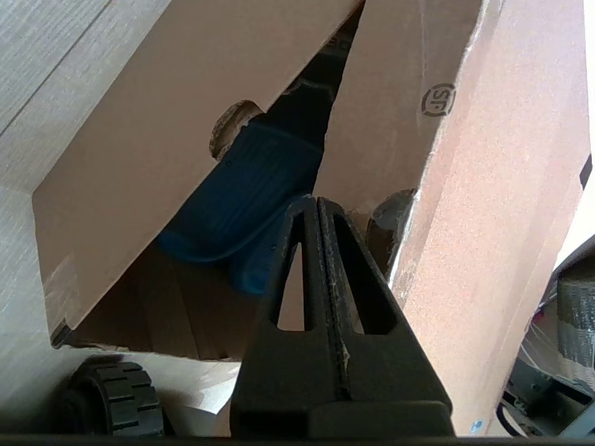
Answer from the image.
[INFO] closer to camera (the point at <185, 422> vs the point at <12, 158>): the point at <12, 158>
